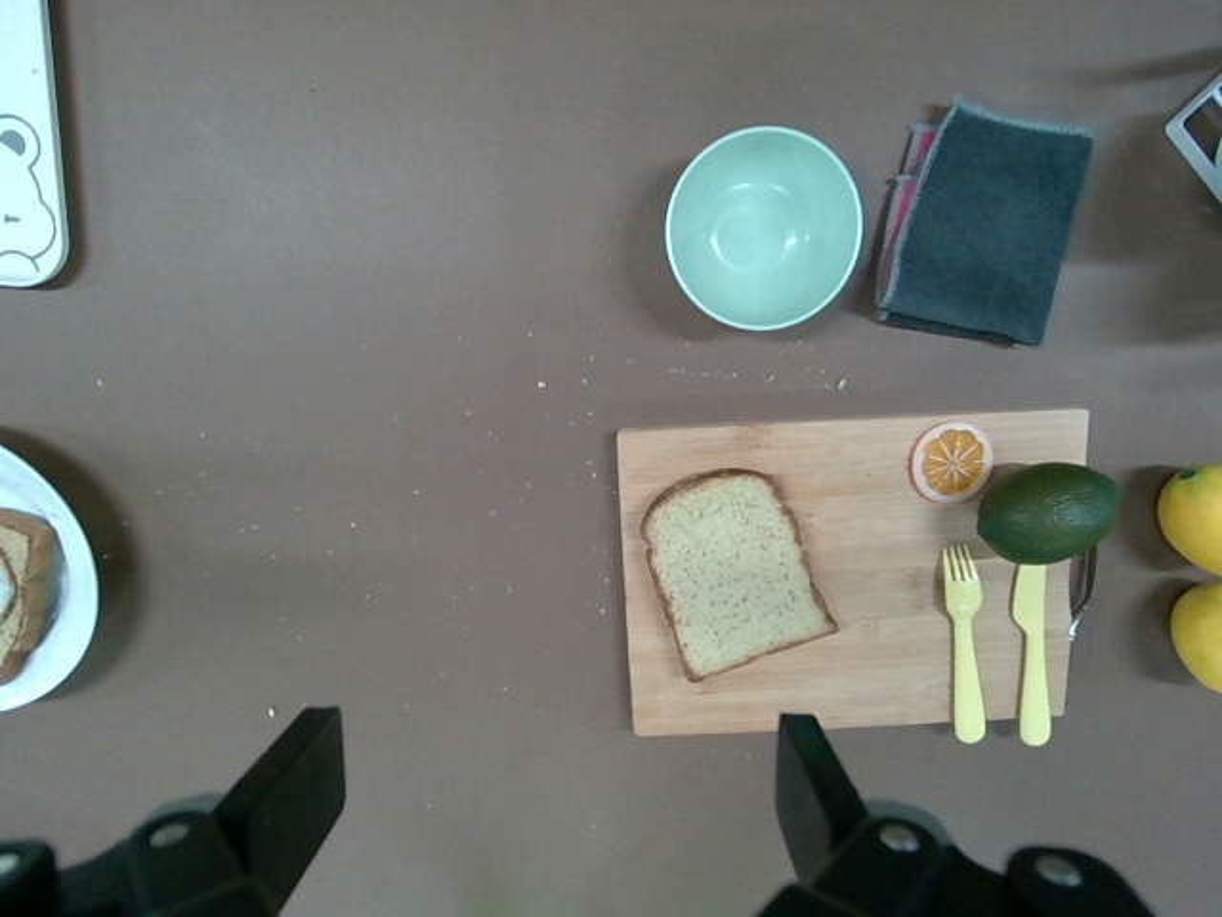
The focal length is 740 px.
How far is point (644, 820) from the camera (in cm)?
59.2
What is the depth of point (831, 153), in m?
0.441
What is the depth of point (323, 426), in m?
0.533
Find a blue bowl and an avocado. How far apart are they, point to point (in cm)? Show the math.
Blue bowl: pixel (766, 209), depth ≈ 48.3 cm
Avocado: pixel (1051, 511), depth ≈ 46.0 cm
Difference in the image plane ≈ 26.2 cm
Depth difference = 48.3 − 46.0 = 2.3 cm
Total distance = √(difference in the image plane² + depth difference²) = √(26.2² + 2.3²) = 26.3 cm
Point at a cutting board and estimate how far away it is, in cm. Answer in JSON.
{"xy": [875, 535], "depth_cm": 52.6}
